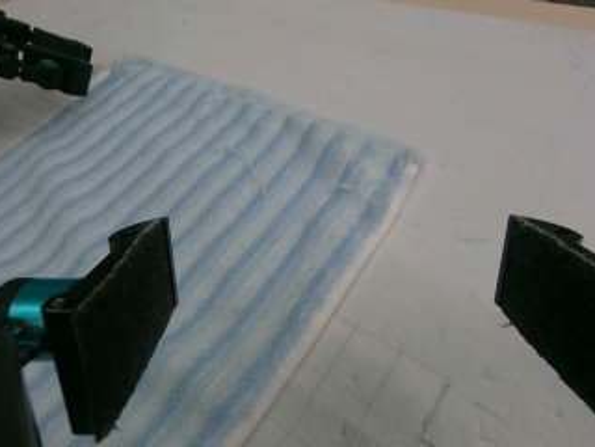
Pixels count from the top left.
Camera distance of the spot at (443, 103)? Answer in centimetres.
24.6 centimetres
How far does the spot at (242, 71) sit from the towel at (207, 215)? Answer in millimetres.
137 millimetres
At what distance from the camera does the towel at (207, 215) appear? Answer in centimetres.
21.6 centimetres
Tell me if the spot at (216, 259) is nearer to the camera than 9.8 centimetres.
no
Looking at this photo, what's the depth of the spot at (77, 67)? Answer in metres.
0.283 metres
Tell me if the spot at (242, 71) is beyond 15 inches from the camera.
no
